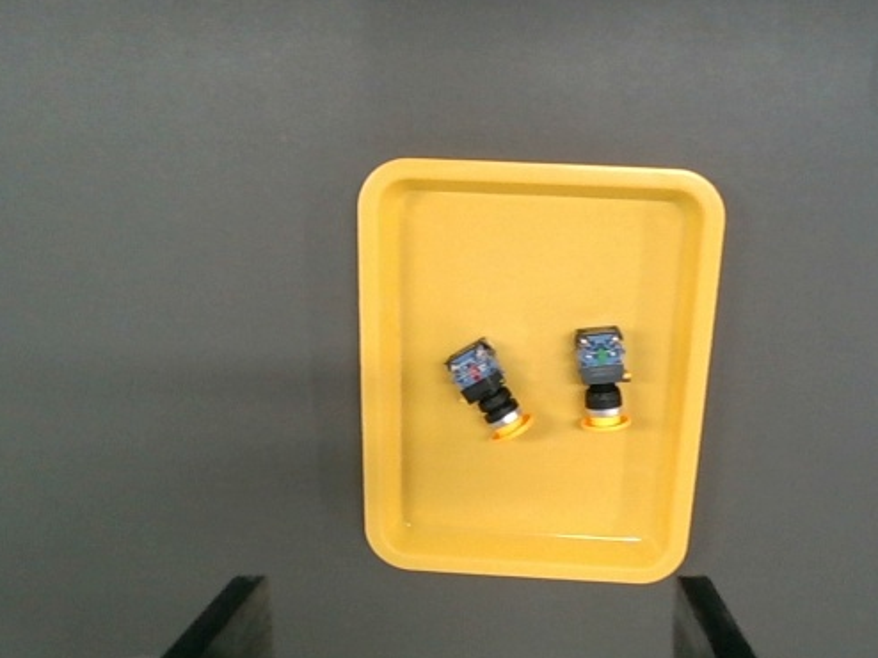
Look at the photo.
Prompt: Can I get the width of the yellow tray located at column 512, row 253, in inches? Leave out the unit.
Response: 10.5

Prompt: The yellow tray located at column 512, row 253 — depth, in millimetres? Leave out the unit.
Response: 532

